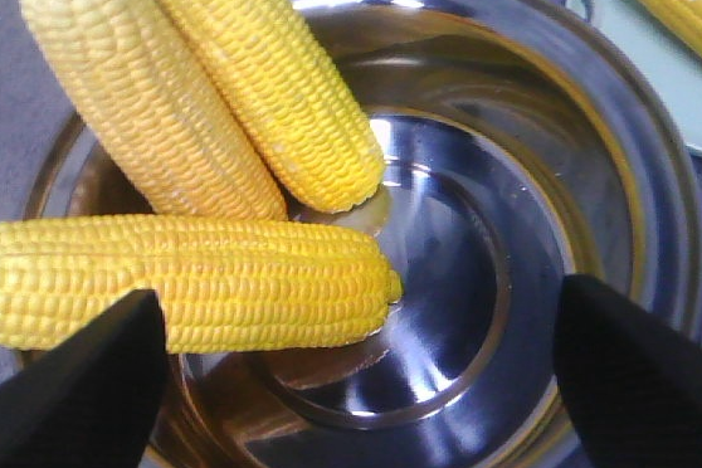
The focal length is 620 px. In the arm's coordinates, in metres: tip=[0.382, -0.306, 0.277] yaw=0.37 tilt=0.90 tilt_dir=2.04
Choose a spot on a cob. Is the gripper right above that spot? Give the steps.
Cob: at (238, 283)
Where the gripper would land: (400, 431)
Offset right in the image ≈ -0.052 m
Offset up in the image ≈ 0.038 m
Image right, in the arm's axes = (cos(yaw), sin(yaw)) = (cos(0.37), sin(0.37)) = (0.932, 0.362)
Image up, in the arm's axes = (-sin(yaw), cos(yaw)) = (-0.362, 0.932)
Move = offset right · image right + offset up · image up = -0.052 · (0.932, 0.362) + 0.038 · (-0.362, 0.932) = (-0.062, 0.017) m
New position = tip + move = (0.382, -0.306) + (-0.062, 0.017) = (0.320, -0.289) m
Length of the move = √((-0.062)² + 0.017²) = 0.064 m
Lined up (within 0.02 m)? 0.064 ≥ 0.02, so no
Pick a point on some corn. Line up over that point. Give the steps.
Corn: at (123, 63)
Where the gripper would land: (400, 431)
Offset right in the image ≈ -0.084 m
Offset up in the image ≈ 0.100 m
Image right, in the arm's axes = (cos(yaw), sin(yaw)) = (cos(0.37), sin(0.37)) = (0.932, 0.362)
Image up, in the arm's axes = (-sin(yaw), cos(yaw)) = (-0.362, 0.932)
Move = offset right · image right + offset up · image up = -0.084 · (0.932, 0.362) + 0.100 · (-0.362, 0.932) = (-0.114, 0.063) m
New position = tip + move = (0.382, -0.306) + (-0.114, 0.063) = (0.268, -0.243) m
Length of the move = √((-0.114)² + 0.063²) = 0.130 m
Lined up already (within 0.02 m)? 0.130 ≥ 0.02, so no
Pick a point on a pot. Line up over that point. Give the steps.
Pot: at (540, 167)
Where the gripper would land: (400, 431)
Offset right in the image ≈ 0.071 m
Offset up in the image ≈ 0.110 m
Image right, in the arm's axes = (cos(yaw), sin(yaw)) = (cos(0.37), sin(0.37)) = (0.932, 0.362)
Image up, in the arm's axes = (-sin(yaw), cos(yaw)) = (-0.362, 0.932)
Move = offset right · image right + offset up · image up = 0.071 · (0.932, 0.362) + 0.110 · (-0.362, 0.932) = (0.026, 0.128) m
New position = tip + move = (0.382, -0.306) + (0.026, 0.128) = (0.408, -0.178) m
Length of the move = √(0.026² + 0.128²) = 0.131 m
Lined up already (within 0.02 m)? 0.131 ≥ 0.02, so no
